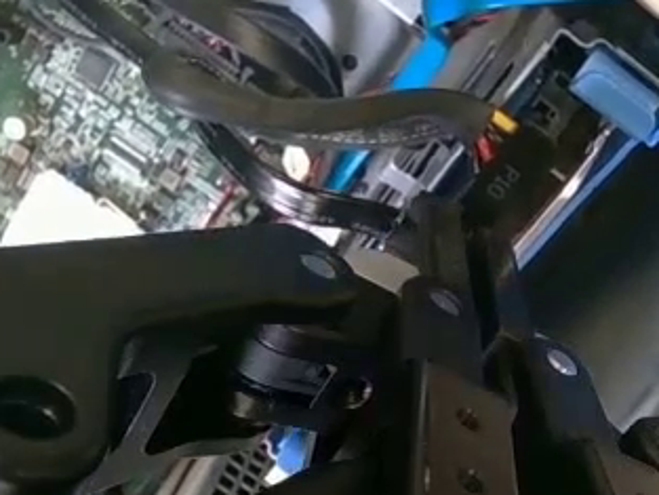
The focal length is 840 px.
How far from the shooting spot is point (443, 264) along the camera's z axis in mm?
137

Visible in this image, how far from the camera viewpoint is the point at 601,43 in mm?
149

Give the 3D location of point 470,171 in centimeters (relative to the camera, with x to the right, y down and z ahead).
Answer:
(2.8, -1.5, 16.3)

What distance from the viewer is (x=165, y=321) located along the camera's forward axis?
0.091 metres

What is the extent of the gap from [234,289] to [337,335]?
1.8cm

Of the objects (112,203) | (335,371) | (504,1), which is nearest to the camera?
(335,371)

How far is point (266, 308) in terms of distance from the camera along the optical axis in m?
0.103

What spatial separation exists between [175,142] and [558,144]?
187 millimetres

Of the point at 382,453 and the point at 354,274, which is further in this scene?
the point at 354,274

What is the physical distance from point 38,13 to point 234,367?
0.793 feet

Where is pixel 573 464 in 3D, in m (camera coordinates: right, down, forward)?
(0.029, 0.026, 0.097)

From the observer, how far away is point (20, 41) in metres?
0.314

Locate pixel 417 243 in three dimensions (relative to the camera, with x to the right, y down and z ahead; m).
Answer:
(0.015, -0.001, 0.144)

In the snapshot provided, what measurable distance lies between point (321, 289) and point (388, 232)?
4.9 cm

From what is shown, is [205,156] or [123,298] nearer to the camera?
[123,298]

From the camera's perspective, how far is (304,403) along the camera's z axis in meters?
0.110

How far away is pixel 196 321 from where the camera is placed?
0.312 ft

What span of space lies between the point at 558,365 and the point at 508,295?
19mm

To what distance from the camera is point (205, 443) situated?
107 mm

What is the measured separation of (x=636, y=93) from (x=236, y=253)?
3.34 inches

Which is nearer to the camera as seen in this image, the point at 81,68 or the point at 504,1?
the point at 504,1

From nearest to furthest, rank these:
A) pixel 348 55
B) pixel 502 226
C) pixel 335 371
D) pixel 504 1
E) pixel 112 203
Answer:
pixel 335 371
pixel 504 1
pixel 502 226
pixel 348 55
pixel 112 203

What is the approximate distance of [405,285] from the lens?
0.407ft
